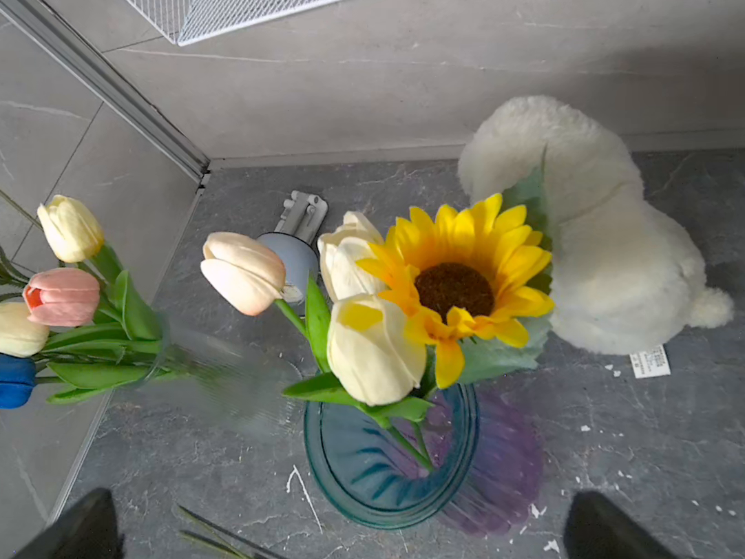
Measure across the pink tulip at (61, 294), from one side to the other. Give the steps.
Real size ~ 3.3 cm
Opposite edges: (61, 268), (61, 325)
Size in pixels = 325 - 268 = 57 px
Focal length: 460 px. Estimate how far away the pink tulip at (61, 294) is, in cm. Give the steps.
Distance = focal length * real size / size in pixels = 460 * 3.3 / 57 = 26.6 cm
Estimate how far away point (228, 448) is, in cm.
54.3
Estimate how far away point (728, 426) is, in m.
0.35
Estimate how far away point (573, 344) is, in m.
0.41
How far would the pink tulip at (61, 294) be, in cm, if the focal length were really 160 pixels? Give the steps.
Distance = focal length * real size / size in pixels = 160 * 3.3 / 57 = 9.3 cm
